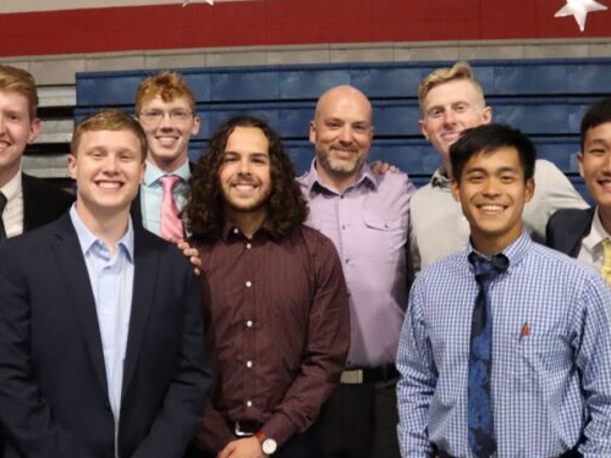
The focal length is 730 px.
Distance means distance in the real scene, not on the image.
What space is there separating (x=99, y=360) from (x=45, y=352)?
0.13 meters

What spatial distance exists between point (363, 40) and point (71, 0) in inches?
102

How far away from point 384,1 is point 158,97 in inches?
165

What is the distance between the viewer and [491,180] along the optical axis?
177 cm

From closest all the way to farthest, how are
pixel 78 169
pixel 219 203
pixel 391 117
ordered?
pixel 78 169 < pixel 219 203 < pixel 391 117

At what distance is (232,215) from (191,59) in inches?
171

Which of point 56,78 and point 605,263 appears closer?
point 605,263

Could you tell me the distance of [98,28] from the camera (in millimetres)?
6188

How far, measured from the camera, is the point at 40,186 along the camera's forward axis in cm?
205

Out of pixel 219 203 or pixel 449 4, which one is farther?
pixel 449 4

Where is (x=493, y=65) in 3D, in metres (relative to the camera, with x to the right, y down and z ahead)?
(1.44, -1.28, 5.88)

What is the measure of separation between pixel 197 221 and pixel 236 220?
0.37ft

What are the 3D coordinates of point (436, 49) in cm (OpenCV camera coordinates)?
(107, -148, 615)

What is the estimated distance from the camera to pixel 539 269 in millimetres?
1771

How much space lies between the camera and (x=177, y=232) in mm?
2424

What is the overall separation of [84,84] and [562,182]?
14.6 feet

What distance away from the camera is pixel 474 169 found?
1.79 metres

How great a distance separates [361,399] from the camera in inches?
89.9

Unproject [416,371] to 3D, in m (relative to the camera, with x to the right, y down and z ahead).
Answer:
(0.27, 0.36, 1.92)

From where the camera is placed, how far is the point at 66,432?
5.31 ft

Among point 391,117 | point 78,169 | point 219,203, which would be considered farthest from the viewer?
point 391,117

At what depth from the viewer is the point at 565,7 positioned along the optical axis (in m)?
6.11

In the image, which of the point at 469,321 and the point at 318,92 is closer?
the point at 469,321
